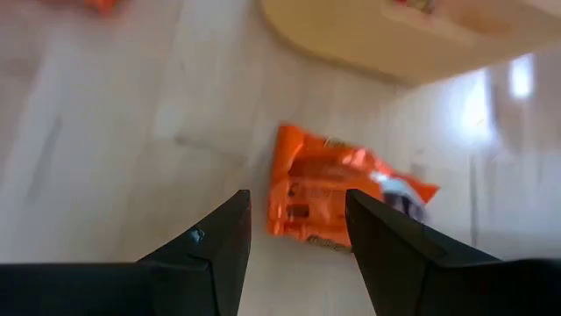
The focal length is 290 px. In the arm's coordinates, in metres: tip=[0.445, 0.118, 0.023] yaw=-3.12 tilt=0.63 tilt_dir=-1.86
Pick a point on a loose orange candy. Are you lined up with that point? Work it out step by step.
Loose orange candy: at (320, 190)
Going straight down, the gripper lands at: (299, 206)
Error right in the picture ~ 0.009 m
Error up in the picture ~ 0.007 m
Picture right, in the arm's axes = (cos(yaw), sin(yaw)) = (cos(-3.12), sin(-3.12)) = (-1.000, -0.022)
Picture up, in the arm's axes = (-sin(yaw), cos(yaw)) = (0.022, -1.000)
Move = error right * picture right + error up * picture up = 0.009 * (-1.000, -0.022) + 0.007 * (0.022, -1.000) = (-0.009, -0.007) m
New position = tip + move = (0.445, 0.118) + (-0.009, -0.007) = (0.436, 0.111) m
Length of the move = sqrt((-0.009)**2 + (-0.007)**2) = 0.011 m
Lined up (within 0.02 m)? 0.011 < 0.02, so yes
